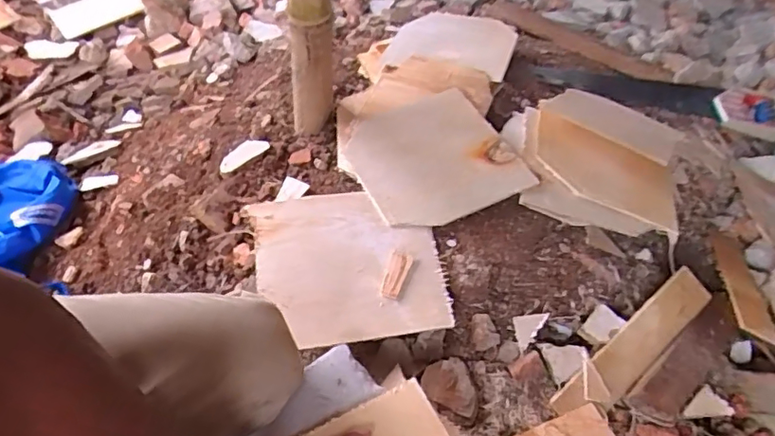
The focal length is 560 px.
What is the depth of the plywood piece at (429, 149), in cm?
81.7
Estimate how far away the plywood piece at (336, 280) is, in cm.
71.6
